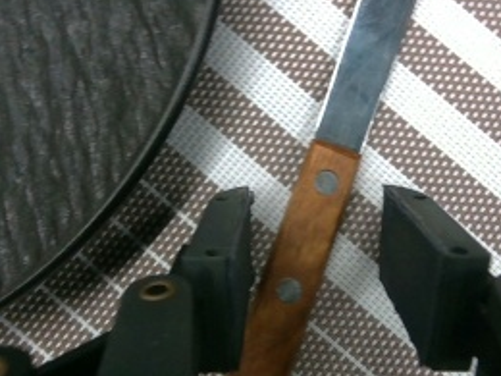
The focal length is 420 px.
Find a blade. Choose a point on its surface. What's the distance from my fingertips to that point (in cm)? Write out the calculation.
Where the fingertips would meet: pixel (319, 218), depth ≈ 11.4 cm
Blade: pixel (353, 110), depth ≈ 11.3 cm
Forward = object depth − fingertip depth = 11.3 − 11.4 = -0.1 cm
Right of the fingertips ≈ 0.9 cm
Down from the fingertips ≈ -2.9 cm
Distance = √(forward² + right² + down²) = √((-0.1)² + 0.9² + (-2.9)²) = 3.0 cm
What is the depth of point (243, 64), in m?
0.118
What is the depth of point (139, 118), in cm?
10.0
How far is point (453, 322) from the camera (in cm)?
7.3
